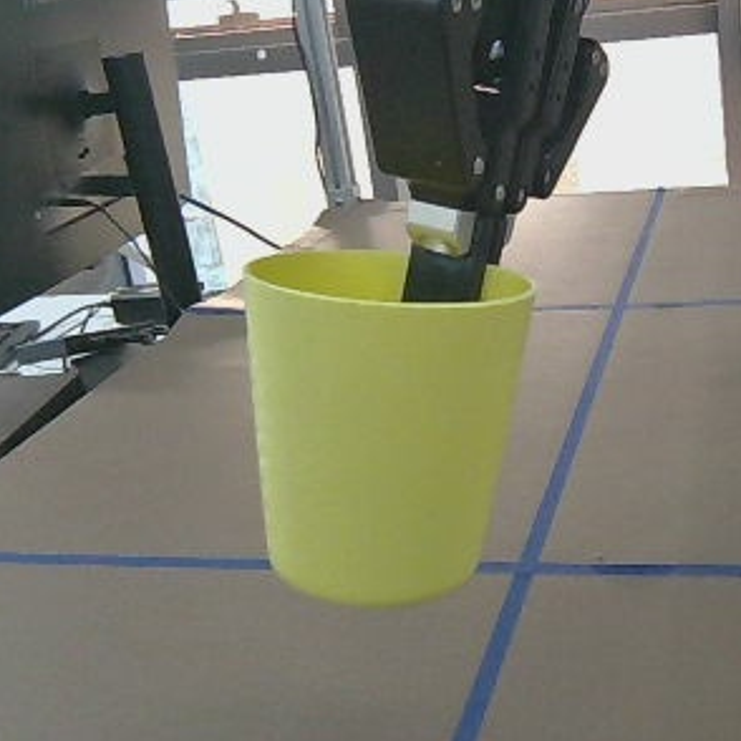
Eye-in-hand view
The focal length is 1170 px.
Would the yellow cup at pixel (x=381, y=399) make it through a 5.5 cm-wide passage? No
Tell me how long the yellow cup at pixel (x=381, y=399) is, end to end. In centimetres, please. Approximately 11.0 cm
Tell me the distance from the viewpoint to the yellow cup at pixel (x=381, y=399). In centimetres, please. Approximately 31.1 cm
